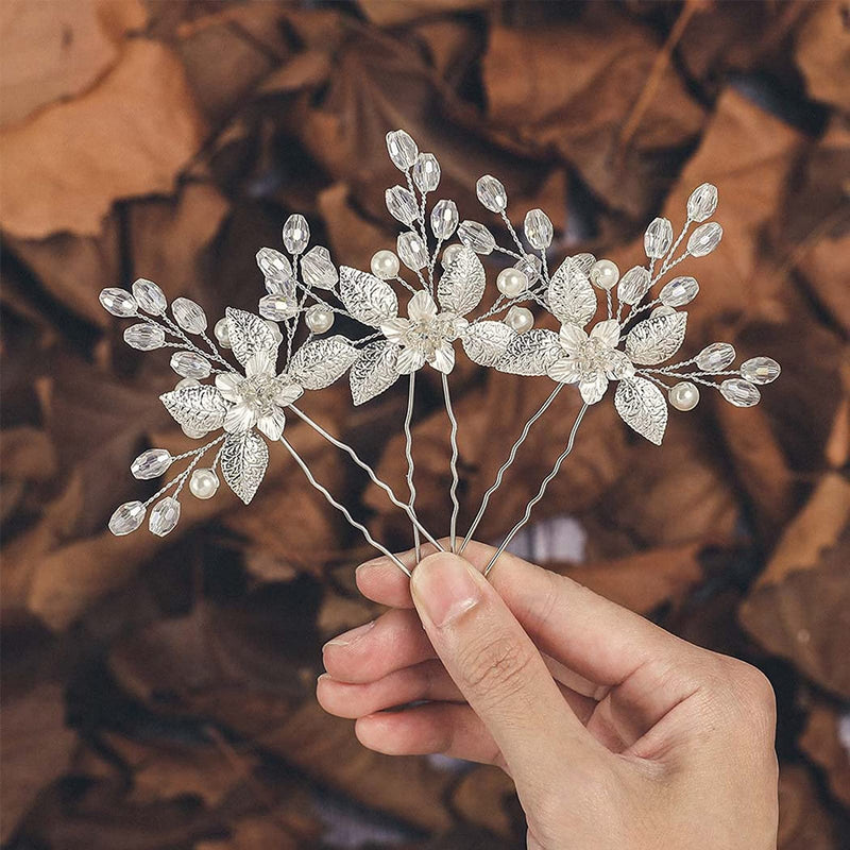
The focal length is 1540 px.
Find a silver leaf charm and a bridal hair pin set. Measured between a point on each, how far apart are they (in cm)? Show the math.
Silver leaf charm: pixel (244, 463), depth ≈ 32.7 cm
Bridal hair pin set: pixel (424, 342), depth ≈ 33.0 cm
Offset across the image ≈ 4.6 cm
Depth offset = 33.0 - 32.7 = 0.3 cm
Distance = sqrt(offset across the image^2 + depth offset^2) = sqrt(4.6^2 + 0.3^2) = 4.6 cm
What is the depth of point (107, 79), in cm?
45.4
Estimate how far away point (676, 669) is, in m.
0.351
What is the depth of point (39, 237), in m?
0.459
